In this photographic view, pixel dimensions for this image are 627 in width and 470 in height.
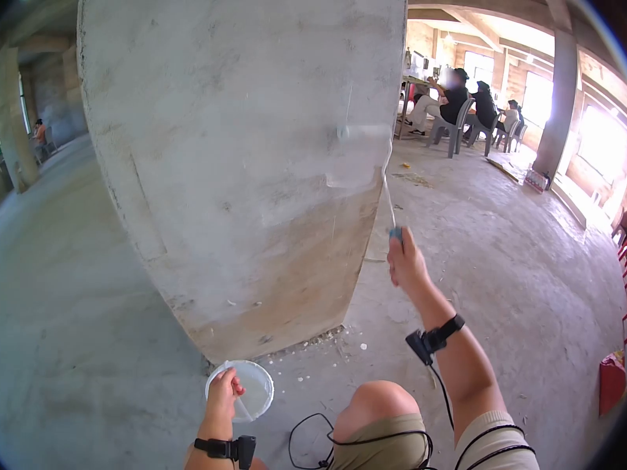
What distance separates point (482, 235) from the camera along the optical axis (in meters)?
1.441

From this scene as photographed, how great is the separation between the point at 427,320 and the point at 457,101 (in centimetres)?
309.3

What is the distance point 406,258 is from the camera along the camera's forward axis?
0.380m

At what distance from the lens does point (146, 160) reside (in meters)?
0.252

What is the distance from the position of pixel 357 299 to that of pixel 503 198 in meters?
2.198

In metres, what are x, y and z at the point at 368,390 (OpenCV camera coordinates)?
(0.113, 0.298, 0.389)

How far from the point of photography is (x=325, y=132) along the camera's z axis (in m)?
0.363

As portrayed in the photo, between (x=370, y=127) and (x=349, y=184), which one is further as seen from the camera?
(x=349, y=184)

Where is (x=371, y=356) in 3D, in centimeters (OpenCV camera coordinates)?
(22.5, 45.5, 81.1)

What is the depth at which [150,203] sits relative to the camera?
0.951 feet

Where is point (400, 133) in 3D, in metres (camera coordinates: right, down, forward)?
(1.184, -1.356, 2.879)

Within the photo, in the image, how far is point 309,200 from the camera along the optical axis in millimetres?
434

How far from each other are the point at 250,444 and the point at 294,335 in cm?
46.7

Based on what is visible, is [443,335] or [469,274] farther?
[469,274]

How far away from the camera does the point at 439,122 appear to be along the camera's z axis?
258.8 cm

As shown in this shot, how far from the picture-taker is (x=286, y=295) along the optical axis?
59.1cm

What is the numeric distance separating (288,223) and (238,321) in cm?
30.8

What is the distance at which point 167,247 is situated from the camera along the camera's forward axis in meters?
0.348

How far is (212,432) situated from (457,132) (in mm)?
3488

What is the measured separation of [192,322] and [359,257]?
45.7cm
